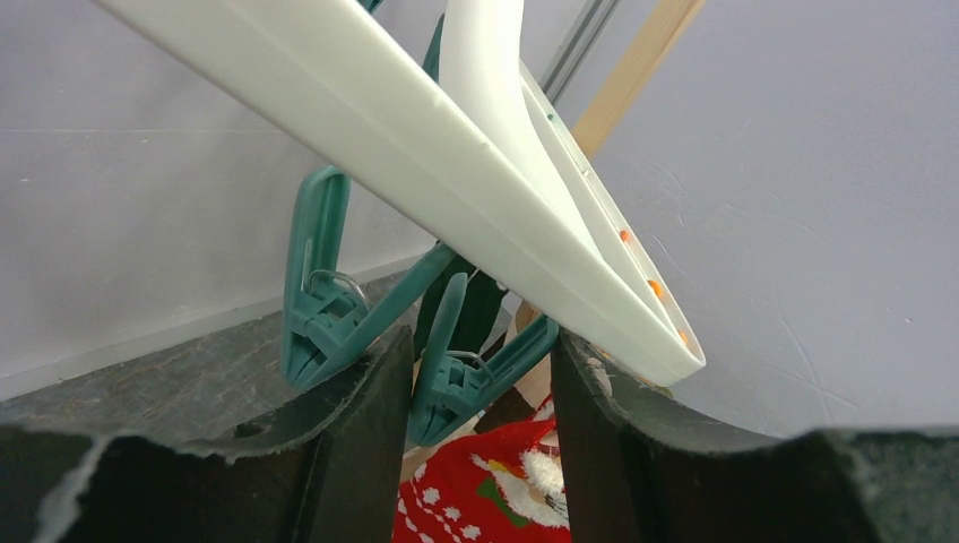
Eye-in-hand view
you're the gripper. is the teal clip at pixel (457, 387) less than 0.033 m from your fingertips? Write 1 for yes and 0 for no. 1
